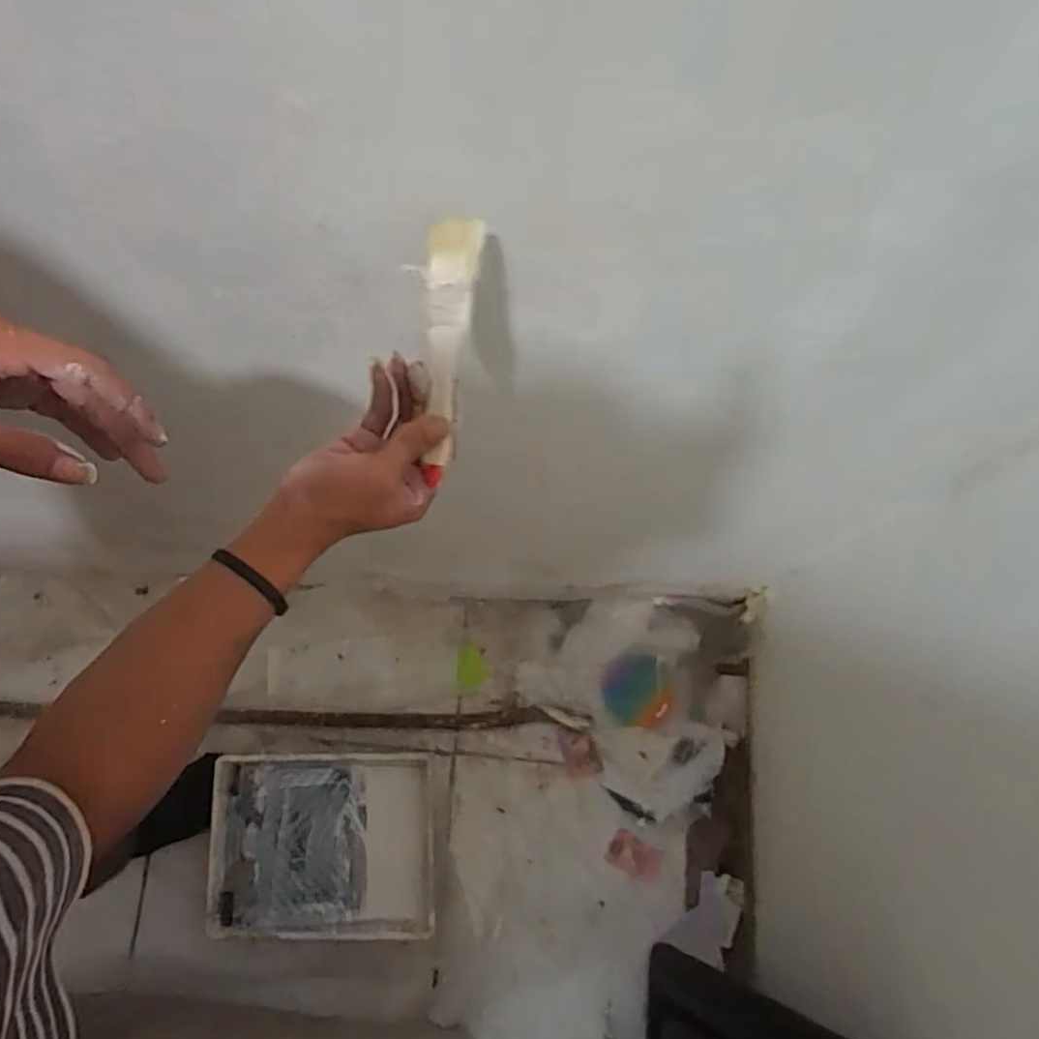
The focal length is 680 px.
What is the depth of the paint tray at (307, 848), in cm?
111.5
